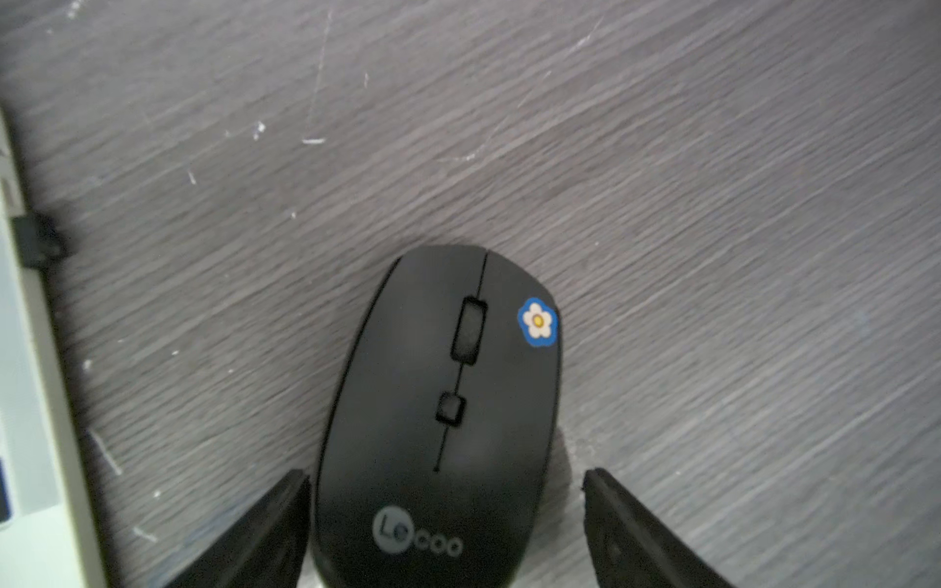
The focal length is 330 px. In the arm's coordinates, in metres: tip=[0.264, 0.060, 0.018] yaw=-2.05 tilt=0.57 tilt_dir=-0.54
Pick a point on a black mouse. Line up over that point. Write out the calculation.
Black mouse: at (437, 407)
Where the gripper would land: (455, 484)
Offset right in the image ~ -0.006 m
Offset up in the image ~ 0.024 m
Image right, in the arm's axes = (cos(yaw), sin(yaw)) = (cos(-2.05), sin(-2.05)) = (-0.461, -0.887)
Image up, in the arm's axes = (-sin(yaw), cos(yaw)) = (0.887, -0.461)
Move = offset right * image right + offset up * image up = -0.006 * (-0.461, -0.887) + 0.024 * (0.887, -0.461) = (0.024, -0.006) m
Goal = tip + move = (0.264, 0.060) + (0.024, -0.006) = (0.288, 0.054) m
Length of the move = sqrt(0.024**2 + (-0.006)**2) = 0.025 m
Lined up already (within 0.02 m)? 0.025 >= 0.02, so no
